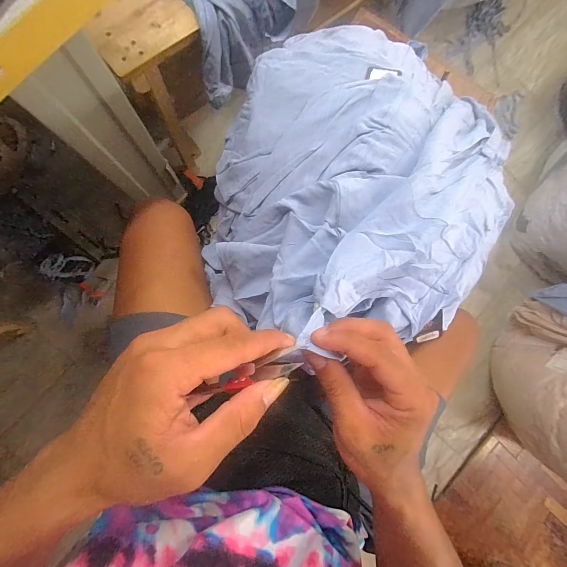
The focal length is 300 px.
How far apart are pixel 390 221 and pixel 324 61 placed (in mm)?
242

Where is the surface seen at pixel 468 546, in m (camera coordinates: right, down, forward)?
(0.627, 0.891, 1.014)

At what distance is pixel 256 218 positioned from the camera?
1.364 feet

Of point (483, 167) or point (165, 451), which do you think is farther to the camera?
point (483, 167)

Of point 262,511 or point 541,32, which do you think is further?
point 541,32

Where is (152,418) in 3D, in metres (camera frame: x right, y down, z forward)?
(-0.068, 0.071, 0.156)

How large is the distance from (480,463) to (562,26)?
1661 millimetres

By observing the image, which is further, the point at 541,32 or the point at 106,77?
the point at 541,32

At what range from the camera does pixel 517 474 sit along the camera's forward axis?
1.06 metres

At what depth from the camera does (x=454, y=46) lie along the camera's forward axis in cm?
107.1

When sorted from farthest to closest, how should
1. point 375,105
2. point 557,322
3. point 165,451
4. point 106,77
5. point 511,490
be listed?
1. point 511,490
2. point 557,322
3. point 106,77
4. point 375,105
5. point 165,451

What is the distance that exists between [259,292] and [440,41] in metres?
1.24

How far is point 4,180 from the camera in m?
0.82

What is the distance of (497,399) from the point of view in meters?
1.04

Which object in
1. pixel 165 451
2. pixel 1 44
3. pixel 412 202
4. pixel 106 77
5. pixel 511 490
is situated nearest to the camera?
pixel 165 451

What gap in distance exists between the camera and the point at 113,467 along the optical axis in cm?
15.9

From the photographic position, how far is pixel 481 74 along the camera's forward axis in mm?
1094

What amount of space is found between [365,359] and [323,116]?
0.33 m

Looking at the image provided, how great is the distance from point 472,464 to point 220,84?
136.9 centimetres

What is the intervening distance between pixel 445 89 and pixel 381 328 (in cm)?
41.7

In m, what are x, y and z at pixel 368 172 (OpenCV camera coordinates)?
(0.107, -0.140, 0.377)

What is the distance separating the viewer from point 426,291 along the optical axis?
0.38 metres

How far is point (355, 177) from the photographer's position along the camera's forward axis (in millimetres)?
373
